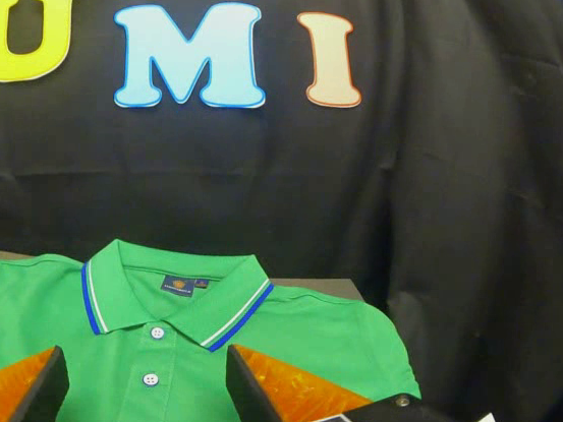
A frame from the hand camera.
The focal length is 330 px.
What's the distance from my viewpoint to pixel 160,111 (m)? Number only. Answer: 0.718
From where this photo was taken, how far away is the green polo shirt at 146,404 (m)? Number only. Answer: 0.147
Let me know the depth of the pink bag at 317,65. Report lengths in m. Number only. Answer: no pink bag in this image
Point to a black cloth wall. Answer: 146,180
